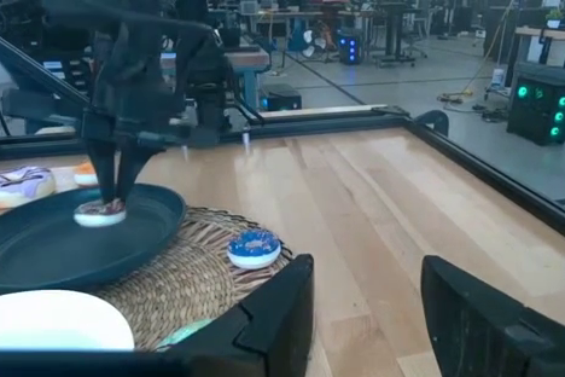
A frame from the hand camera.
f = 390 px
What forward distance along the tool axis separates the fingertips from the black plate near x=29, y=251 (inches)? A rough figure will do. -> 10 in from the fingertips.
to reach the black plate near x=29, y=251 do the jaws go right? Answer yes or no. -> no
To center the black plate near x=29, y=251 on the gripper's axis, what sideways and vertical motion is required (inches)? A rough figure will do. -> You'd move 12 in left and 4 in down.
